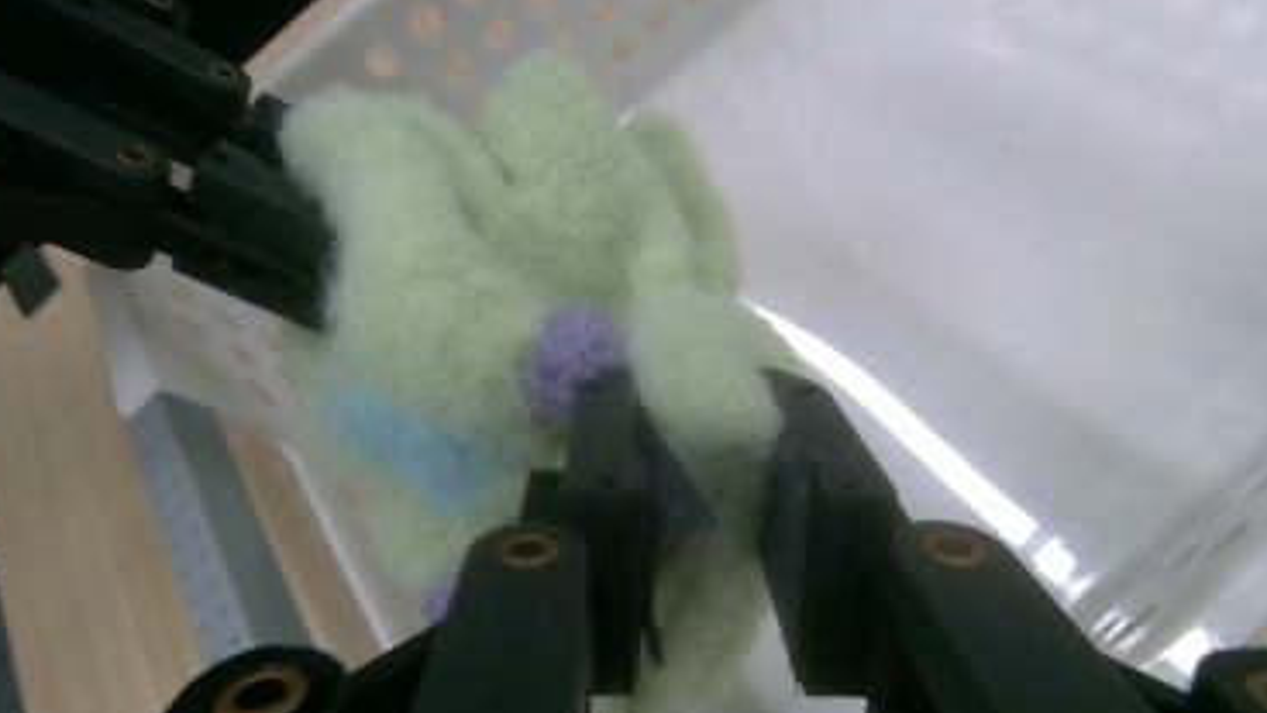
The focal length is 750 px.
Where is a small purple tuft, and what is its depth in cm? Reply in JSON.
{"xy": [580, 353], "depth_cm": 9.8}
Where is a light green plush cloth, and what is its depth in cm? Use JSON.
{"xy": [521, 218], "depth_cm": 10.8}
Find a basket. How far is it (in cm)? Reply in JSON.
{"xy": [1024, 146], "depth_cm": 19.9}
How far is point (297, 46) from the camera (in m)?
0.187
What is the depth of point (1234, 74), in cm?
18.6
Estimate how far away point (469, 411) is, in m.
0.099
